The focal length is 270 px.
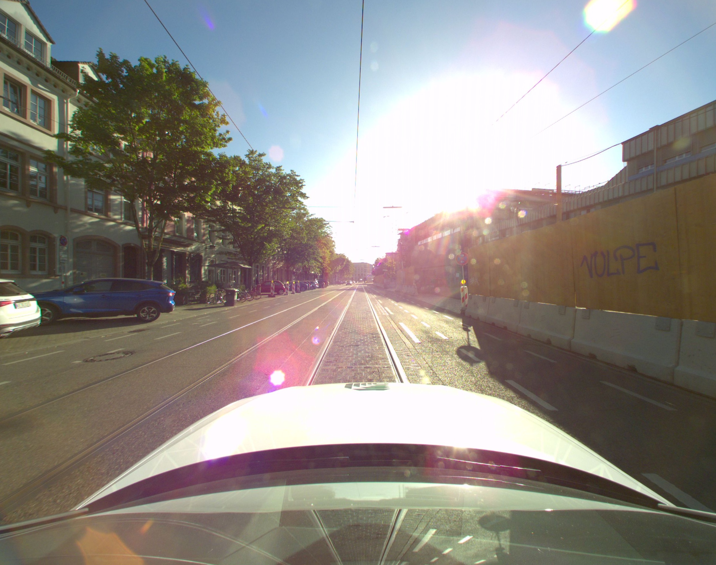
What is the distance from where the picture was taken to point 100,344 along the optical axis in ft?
22.1

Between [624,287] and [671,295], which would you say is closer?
[671,295]

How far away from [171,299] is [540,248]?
43.6 feet

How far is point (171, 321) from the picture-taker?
35.5ft

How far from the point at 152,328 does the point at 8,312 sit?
3.41 meters

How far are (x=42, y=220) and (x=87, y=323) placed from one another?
22.4ft

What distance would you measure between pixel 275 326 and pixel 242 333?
1.31 m

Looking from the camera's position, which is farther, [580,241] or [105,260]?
[105,260]

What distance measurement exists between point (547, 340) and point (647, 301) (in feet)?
8.27

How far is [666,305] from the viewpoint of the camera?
4291 millimetres

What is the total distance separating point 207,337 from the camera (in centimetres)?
701

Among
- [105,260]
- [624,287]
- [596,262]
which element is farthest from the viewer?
[105,260]

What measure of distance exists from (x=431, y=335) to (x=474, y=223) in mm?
55115

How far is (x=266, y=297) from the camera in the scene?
2400 cm

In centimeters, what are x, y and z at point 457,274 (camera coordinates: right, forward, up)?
(1787, 5099, 111)

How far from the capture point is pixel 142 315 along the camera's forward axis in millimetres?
10176

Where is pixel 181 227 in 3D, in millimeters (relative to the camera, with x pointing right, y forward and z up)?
(-14658, 21685, 4245)

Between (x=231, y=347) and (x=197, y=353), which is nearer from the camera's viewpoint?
(x=197, y=353)

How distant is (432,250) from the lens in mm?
74662

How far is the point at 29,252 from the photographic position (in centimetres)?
1157

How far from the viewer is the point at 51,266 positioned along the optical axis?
40.8ft

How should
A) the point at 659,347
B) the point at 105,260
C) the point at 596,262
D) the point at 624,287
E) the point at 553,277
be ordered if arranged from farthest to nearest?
the point at 105,260 > the point at 553,277 > the point at 596,262 > the point at 624,287 > the point at 659,347

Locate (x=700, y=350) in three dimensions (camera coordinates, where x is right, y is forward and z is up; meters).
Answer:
(4.80, 3.81, -0.98)
